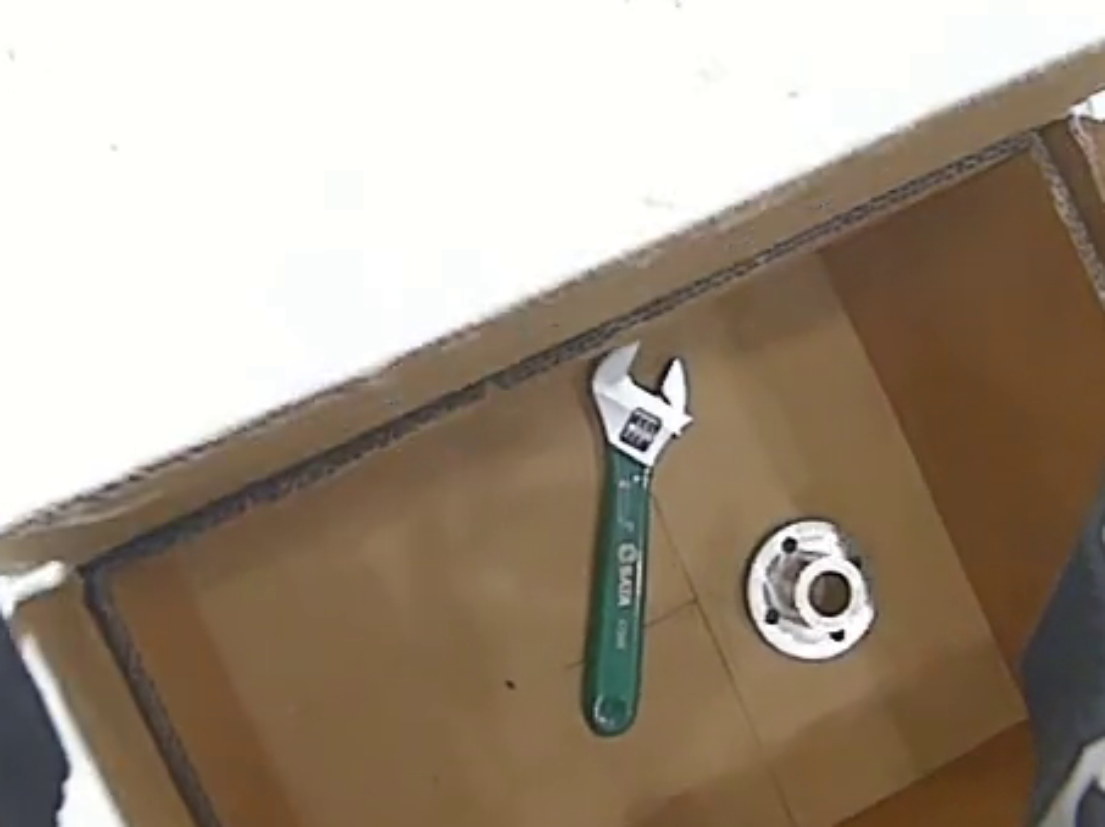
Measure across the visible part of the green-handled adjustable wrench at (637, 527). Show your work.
Actual span ≈ 13.2 cm
Edges: (633, 724), (641, 387)
Span in pixels = √((641 − 633)² + (724 − 387)²) = 337 px
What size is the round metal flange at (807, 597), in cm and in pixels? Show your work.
Actual span ≈ 5.6 cm
Edges: (776, 533), (837, 656)
Span in pixels = √((837 − 776)² + (656 − 533)²) = 137 px
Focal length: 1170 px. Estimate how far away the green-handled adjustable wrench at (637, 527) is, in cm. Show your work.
Distance = focal length × actual span ÷ span in pixels = 1170 × 13.2 ÷ 337 = 45.8 cm
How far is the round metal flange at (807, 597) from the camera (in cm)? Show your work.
Distance = focal length × actual span ÷ span in pixels = 1170 × 5.6 ÷ 137 = 47.8 cm
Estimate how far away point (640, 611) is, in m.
0.46
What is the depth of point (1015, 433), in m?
0.41
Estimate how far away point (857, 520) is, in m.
0.49
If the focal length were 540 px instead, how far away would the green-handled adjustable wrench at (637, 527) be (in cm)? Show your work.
Distance = focal length × actual span ÷ span in pixels = 540 × 13.2 ÷ 337 = 21.2 cm
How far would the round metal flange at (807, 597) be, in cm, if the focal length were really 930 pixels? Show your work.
Distance = focal length × actual span ÷ span in pixels = 930 × 5.6 ÷ 137 = 38.0 cm
